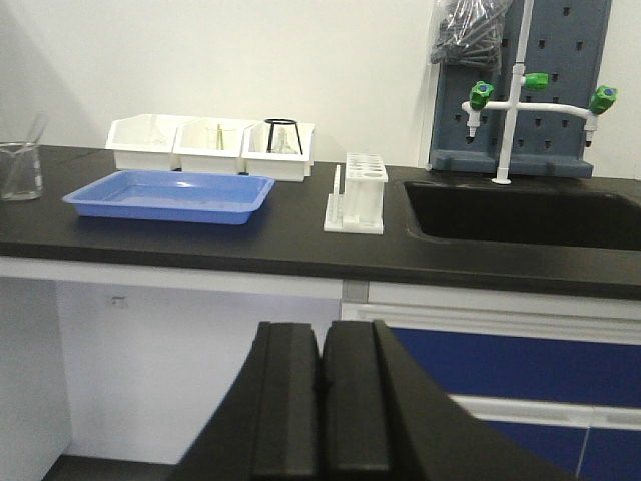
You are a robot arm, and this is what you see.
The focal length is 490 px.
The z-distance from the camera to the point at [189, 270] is 72.0 centimeters.
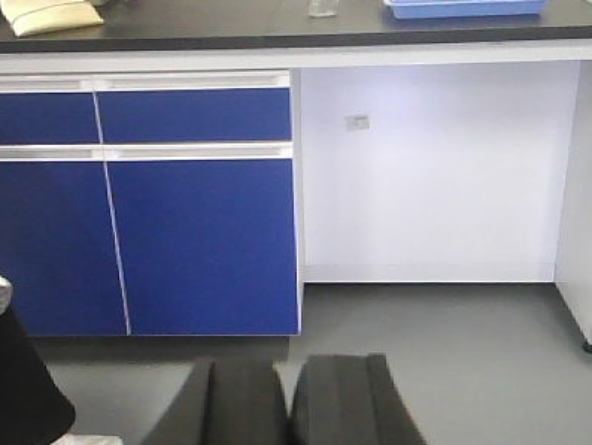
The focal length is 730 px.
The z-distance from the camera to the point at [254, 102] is 143.3 centimeters.
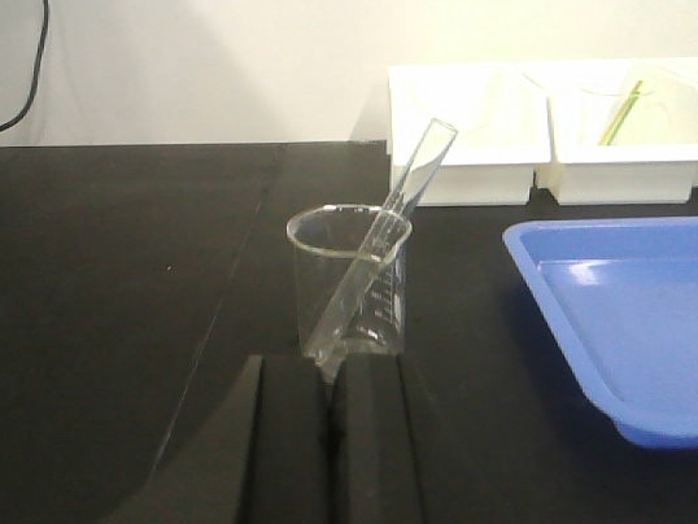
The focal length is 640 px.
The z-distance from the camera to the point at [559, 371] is 41.3 centimeters.
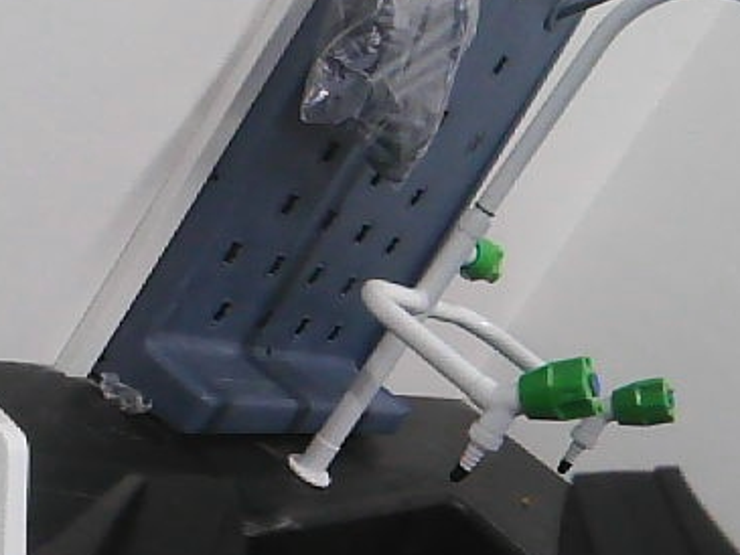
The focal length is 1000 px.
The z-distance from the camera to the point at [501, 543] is 103.5 centimeters.
